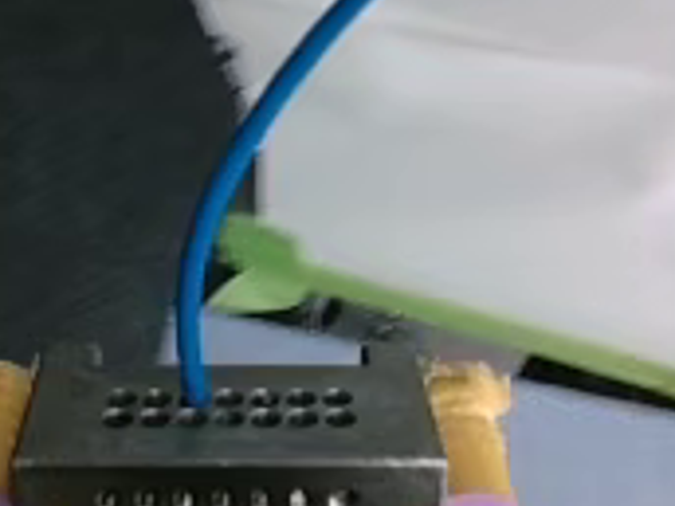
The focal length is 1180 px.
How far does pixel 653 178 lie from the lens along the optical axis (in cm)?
55.9

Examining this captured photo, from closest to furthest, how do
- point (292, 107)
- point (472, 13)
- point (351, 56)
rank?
point (472, 13), point (351, 56), point (292, 107)

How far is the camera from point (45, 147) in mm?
579

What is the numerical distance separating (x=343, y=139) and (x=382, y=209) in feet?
0.159

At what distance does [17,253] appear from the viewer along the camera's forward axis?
0.564m

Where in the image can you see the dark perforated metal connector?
(225, 441)

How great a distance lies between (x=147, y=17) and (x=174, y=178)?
3.61 inches

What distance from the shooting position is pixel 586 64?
535mm

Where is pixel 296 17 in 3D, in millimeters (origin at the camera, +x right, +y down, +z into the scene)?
(-22, -124, 622)

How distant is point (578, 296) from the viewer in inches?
25.35

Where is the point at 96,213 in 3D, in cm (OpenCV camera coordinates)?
(-12.6, -2.0, 60.8)

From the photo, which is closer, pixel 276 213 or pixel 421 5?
pixel 421 5

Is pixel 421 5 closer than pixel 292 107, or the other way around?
pixel 421 5

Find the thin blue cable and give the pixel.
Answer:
[304,45]

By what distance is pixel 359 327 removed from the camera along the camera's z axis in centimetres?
77.1

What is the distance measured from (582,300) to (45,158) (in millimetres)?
292

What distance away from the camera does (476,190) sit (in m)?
0.628

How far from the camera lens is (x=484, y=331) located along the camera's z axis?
71.1cm

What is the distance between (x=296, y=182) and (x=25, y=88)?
0.640 ft
